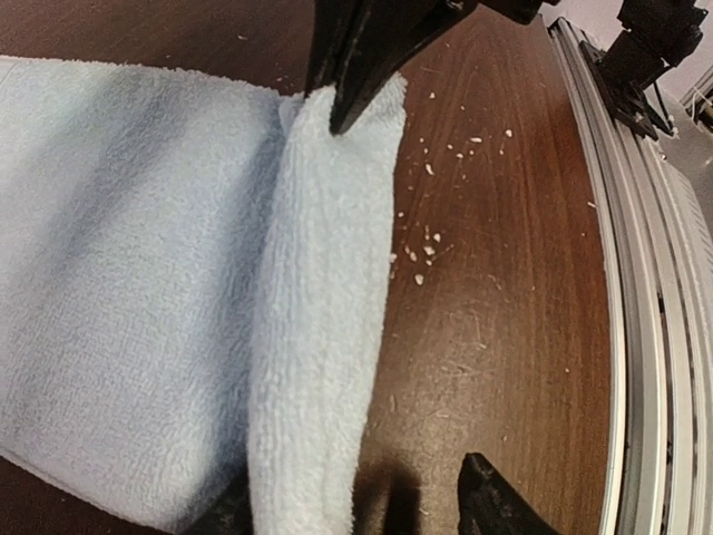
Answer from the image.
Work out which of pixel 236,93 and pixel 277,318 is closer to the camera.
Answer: pixel 277,318
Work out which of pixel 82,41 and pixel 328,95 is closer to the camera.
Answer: pixel 328,95
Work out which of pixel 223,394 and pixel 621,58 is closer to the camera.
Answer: pixel 223,394
